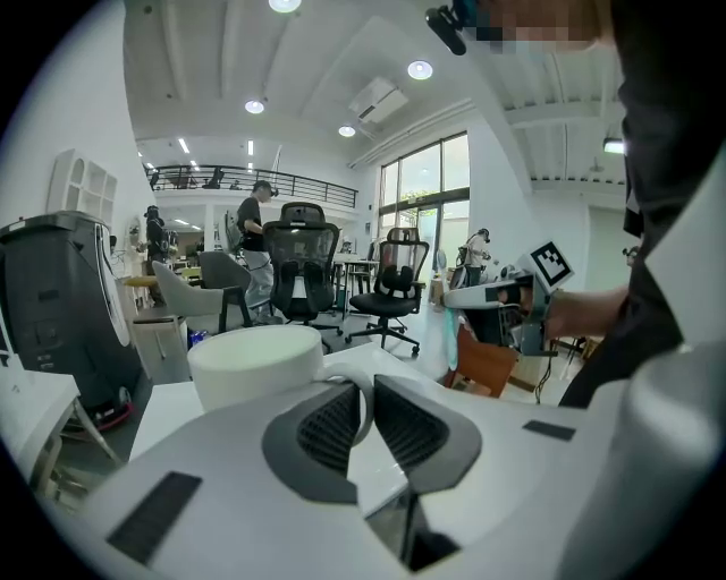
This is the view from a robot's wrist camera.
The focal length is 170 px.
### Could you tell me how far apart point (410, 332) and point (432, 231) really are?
3.30 m.

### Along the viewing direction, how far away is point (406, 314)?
1.35 m.

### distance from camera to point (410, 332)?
2.11 m.

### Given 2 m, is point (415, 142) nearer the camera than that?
No.

